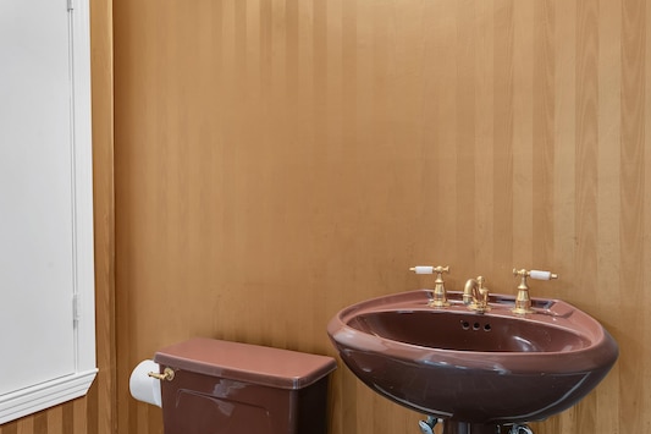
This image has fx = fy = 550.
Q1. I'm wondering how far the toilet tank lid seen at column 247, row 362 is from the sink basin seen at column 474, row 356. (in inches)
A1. 34 inches.

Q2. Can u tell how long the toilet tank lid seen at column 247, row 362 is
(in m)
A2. 0.54 metres.

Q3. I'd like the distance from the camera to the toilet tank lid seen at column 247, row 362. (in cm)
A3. 167 centimetres.

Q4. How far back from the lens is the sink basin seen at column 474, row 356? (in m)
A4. 1.08 metres.

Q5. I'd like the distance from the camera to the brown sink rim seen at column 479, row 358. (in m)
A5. 1.07 metres.

